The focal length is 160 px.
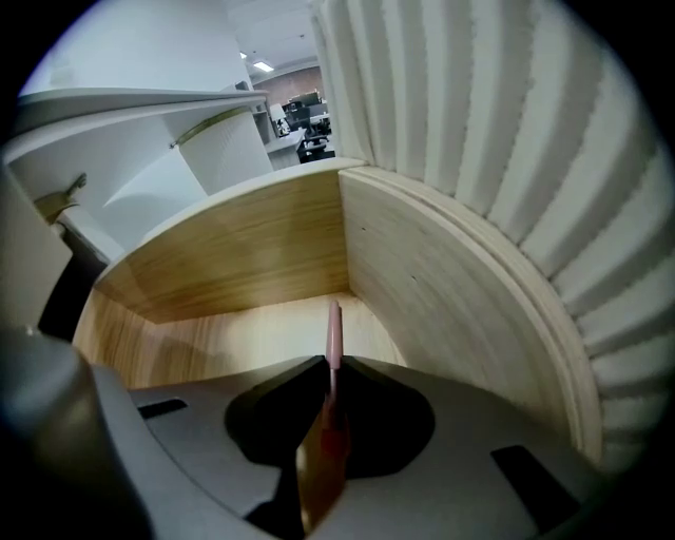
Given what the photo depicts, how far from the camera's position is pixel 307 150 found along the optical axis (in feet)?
3.712

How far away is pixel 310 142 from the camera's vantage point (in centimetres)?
144.4

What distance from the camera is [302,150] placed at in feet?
3.747

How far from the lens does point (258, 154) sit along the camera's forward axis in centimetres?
44.8

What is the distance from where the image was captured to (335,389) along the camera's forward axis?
0.095 m

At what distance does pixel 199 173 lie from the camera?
14.97 inches

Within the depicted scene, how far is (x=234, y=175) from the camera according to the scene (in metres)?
0.427
